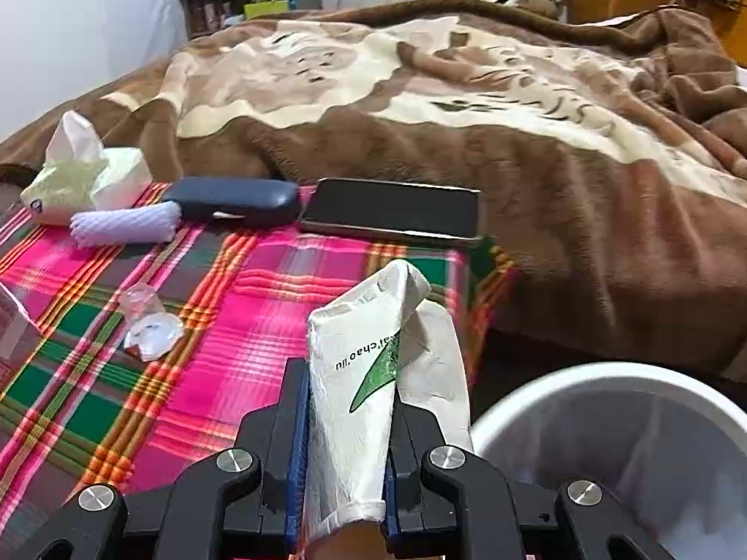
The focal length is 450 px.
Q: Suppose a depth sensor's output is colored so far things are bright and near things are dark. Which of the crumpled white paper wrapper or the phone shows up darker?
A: The crumpled white paper wrapper
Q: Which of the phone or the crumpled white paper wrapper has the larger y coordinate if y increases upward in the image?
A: The phone
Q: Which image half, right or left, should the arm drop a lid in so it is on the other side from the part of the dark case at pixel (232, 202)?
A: Right
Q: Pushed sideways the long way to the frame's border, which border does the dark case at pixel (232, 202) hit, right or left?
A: Right
